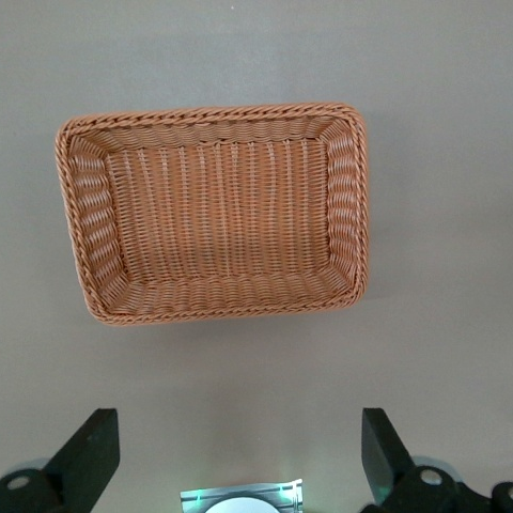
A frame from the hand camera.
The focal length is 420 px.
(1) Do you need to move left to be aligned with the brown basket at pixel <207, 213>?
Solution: Yes.
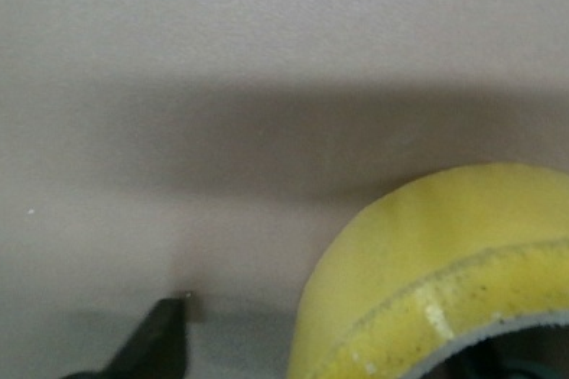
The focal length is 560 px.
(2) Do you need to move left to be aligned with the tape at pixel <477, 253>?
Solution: No.
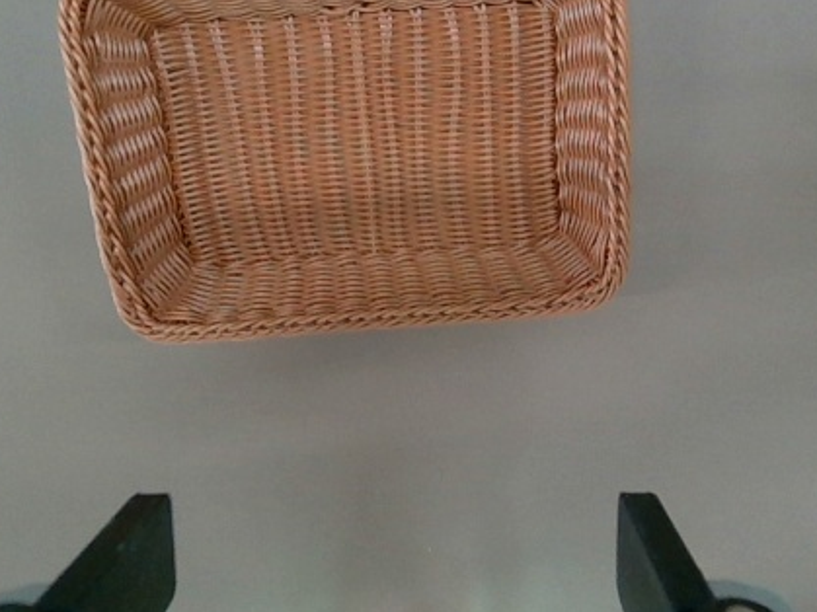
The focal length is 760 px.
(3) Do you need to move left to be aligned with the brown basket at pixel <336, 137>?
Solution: Yes.
